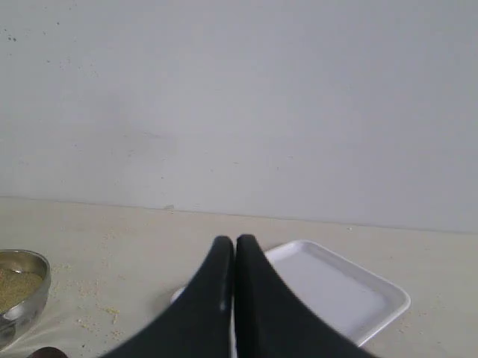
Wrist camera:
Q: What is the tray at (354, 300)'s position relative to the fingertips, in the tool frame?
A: Right by 157 mm, down by 265 mm, forward by 289 mm.
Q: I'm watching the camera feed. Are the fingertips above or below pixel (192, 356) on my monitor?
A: Above.
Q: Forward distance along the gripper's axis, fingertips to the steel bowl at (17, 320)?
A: Roughly 191 mm.
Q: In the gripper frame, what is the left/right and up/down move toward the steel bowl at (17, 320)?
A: Left by 215 mm, down by 202 mm.
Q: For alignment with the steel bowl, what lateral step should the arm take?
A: Left by 215 mm.
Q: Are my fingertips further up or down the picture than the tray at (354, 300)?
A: Up.
